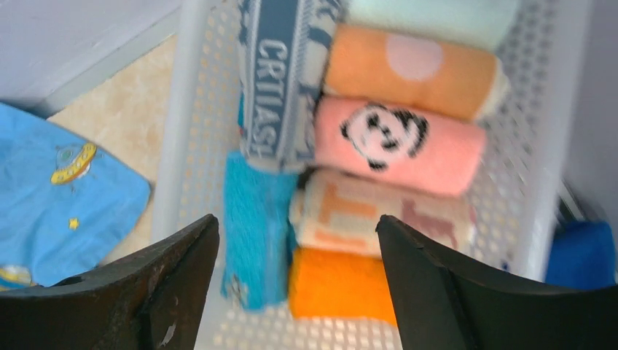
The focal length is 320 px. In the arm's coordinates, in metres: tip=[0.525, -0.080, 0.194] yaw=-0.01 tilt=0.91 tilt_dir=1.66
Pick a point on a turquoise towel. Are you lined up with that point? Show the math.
Turquoise towel: at (258, 191)
Where the gripper would land if lowered vertically: (317, 208)
Offset right in the image ~ -0.048 m
Offset up in the image ~ 0.013 m
Image right, in the arm's axes = (cos(yaw), sin(yaw)) = (cos(-0.01), sin(-0.01)) = (1.000, -0.010)
Image up, in the arm's axes = (-sin(yaw), cos(yaw)) = (0.010, 1.000)
Move = offset right * image right + offset up * image up = -0.048 * (1.000, -0.010) + 0.013 * (0.010, 1.000) = (-0.048, 0.013) m
Target = tip + move = (0.525, -0.080) + (-0.048, 0.013) = (0.477, -0.067) m
Length of the move = sqrt((-0.048)**2 + 0.013**2) = 0.050 m
Lined up (within 0.02 m)? 0.050 >= 0.02, so no
